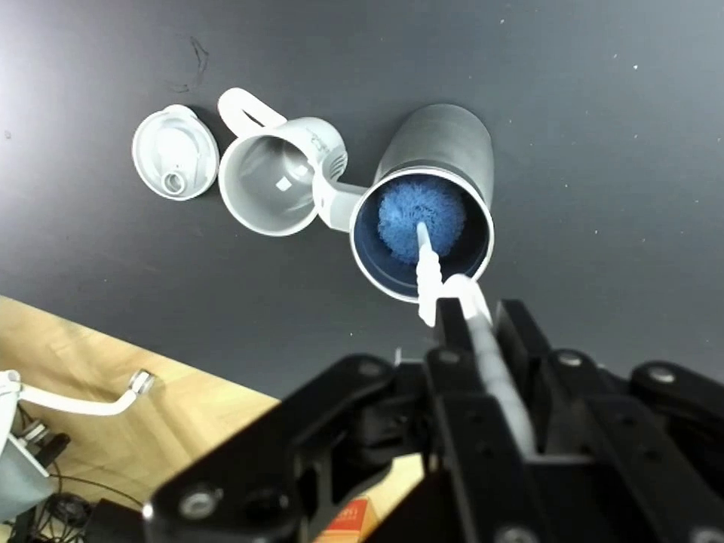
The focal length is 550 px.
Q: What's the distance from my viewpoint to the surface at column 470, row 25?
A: Approx. 18.9 inches
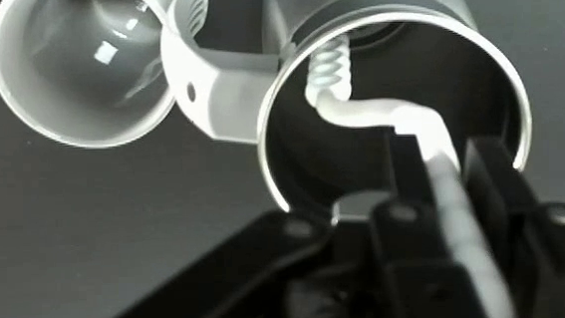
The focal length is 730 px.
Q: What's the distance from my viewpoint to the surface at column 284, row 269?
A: Approx. 4.4 inches
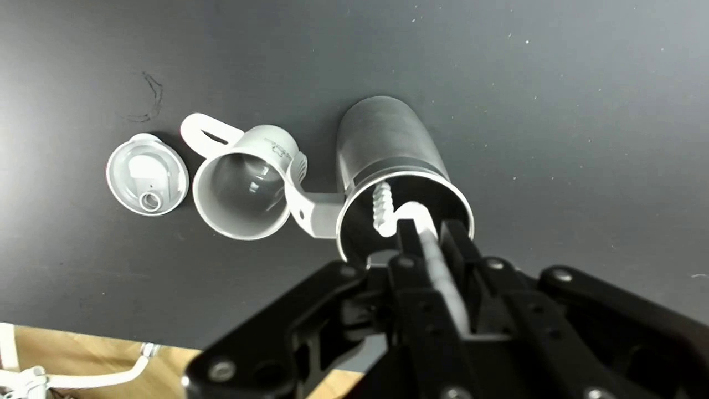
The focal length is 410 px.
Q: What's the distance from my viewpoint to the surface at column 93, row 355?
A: Approx. 58.7 inches
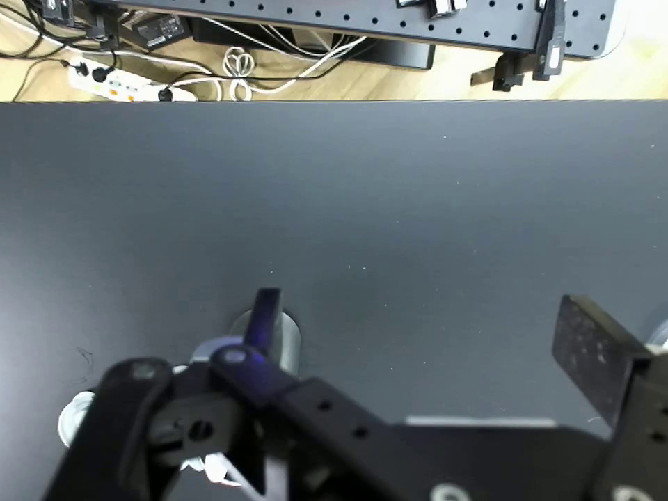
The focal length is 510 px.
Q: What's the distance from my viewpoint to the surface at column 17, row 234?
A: Approx. 25.2 inches
